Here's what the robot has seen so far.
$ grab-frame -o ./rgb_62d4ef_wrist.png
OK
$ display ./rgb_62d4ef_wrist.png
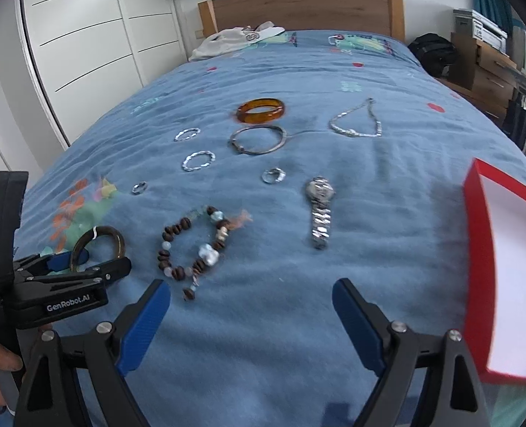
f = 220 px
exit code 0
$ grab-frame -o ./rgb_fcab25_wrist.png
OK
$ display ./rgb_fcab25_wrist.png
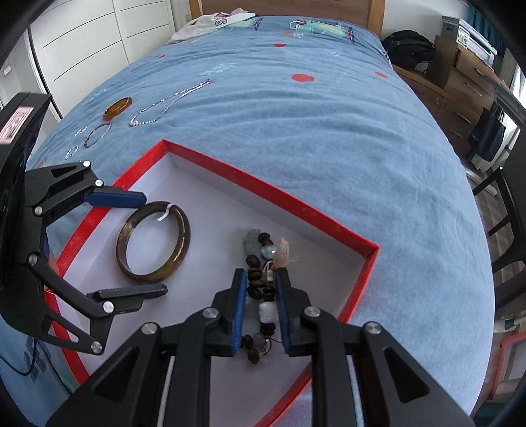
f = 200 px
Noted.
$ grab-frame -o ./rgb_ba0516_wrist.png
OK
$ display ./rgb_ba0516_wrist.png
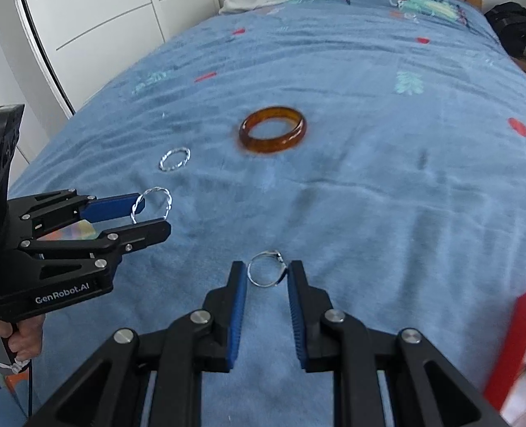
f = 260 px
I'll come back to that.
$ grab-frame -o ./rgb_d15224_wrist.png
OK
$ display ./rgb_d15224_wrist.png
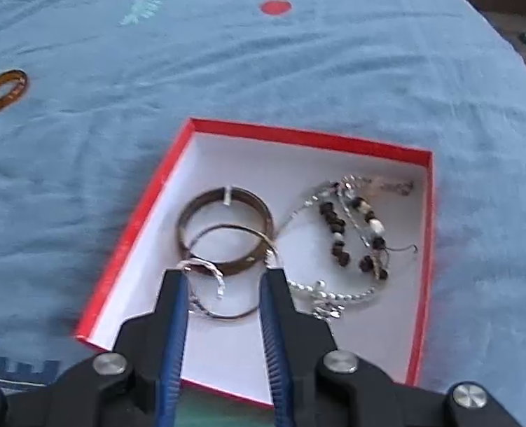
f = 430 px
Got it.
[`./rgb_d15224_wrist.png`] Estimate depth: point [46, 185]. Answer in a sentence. The camera sees point [46, 185] at a depth of 35.9 centimeters.
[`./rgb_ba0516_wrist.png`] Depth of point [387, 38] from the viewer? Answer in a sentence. Point [387, 38] appears at a camera distance of 44.6 centimeters.
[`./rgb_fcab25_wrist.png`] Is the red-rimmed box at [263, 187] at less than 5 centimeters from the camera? nope
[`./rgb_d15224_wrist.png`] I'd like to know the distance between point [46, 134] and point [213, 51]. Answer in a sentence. The distance separating point [46, 134] and point [213, 51] is roughly 21.7 centimeters.
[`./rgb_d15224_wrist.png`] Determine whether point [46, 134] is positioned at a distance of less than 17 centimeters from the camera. nope
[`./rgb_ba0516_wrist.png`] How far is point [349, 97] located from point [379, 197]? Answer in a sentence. Point [349, 97] and point [379, 197] sit about 17.1 centimeters from each other.
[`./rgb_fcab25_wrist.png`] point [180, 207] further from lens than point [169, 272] yep
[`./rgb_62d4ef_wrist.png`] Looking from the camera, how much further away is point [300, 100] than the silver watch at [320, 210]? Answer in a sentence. Point [300, 100] is farther from the camera than the silver watch at [320, 210] by 16.5 centimeters.
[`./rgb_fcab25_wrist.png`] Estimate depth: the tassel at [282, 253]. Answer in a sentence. Measured from the camera, the tassel at [282, 253] is 13.0 centimeters away.
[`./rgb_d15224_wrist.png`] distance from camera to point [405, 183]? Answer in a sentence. The distance from the camera to point [405, 183] is 33.4 centimeters.
